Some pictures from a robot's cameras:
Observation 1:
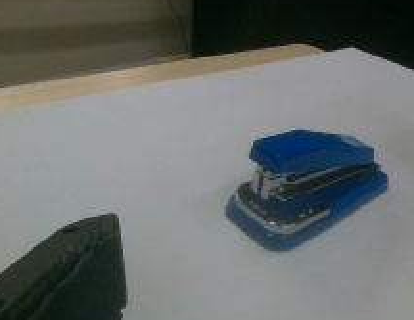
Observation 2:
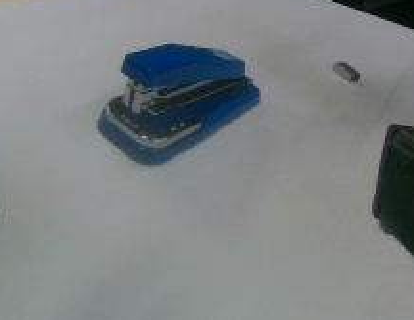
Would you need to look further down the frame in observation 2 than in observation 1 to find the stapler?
no
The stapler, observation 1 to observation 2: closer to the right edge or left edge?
left edge
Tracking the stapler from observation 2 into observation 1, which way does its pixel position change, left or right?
right
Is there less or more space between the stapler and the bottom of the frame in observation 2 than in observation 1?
more
